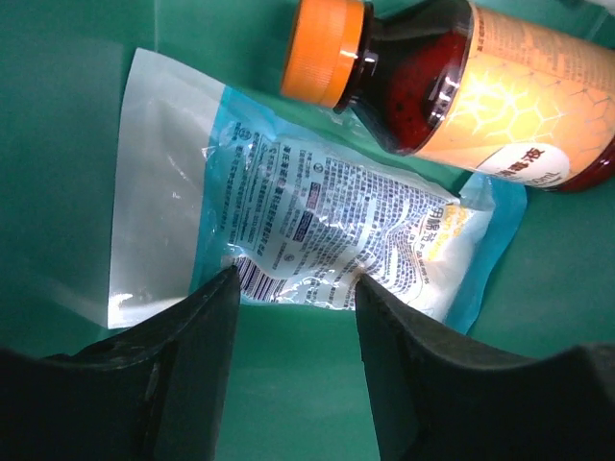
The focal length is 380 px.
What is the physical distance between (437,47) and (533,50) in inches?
0.98

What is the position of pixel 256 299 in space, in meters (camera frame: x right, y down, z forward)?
(-0.018, 0.026, 0.150)

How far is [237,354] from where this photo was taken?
17.3 centimetres

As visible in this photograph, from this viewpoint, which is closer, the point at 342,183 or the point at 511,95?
the point at 511,95

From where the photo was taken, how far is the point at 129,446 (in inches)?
2.44

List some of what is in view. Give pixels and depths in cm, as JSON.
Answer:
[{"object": "amber bottle", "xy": [480, 86], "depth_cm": 9.2}]

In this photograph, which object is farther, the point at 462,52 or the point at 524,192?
the point at 524,192

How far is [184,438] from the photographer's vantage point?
82 millimetres

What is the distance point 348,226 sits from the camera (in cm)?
13.5

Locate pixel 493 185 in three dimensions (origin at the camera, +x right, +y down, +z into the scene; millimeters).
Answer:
(79, -19, 154)

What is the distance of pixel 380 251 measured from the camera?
14.3 cm

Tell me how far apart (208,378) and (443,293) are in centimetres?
10.5

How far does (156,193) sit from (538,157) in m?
0.120

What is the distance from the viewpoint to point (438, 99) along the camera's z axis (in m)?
0.094

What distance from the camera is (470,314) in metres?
0.164

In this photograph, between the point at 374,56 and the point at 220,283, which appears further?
the point at 220,283

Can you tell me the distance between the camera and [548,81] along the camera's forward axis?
0.309 feet
